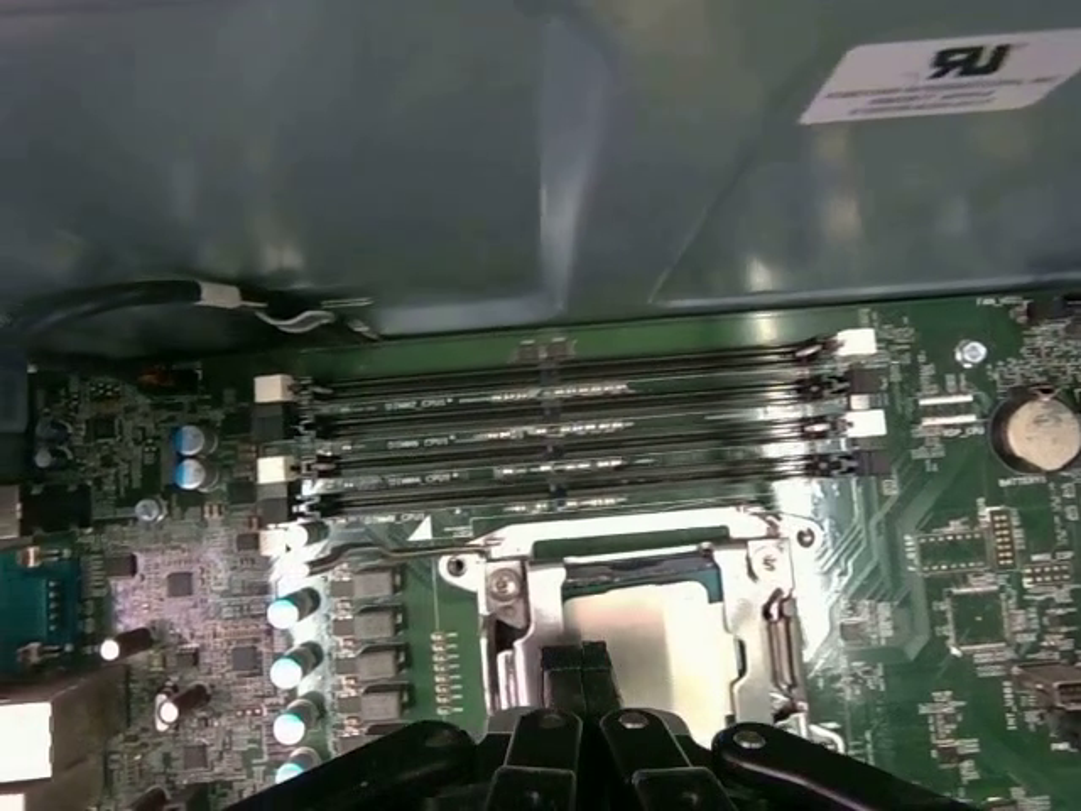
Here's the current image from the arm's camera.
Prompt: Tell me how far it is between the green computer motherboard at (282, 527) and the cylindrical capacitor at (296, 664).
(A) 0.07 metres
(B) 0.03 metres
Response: (B)

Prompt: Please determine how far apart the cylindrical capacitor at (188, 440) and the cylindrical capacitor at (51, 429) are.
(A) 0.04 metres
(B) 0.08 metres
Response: (A)

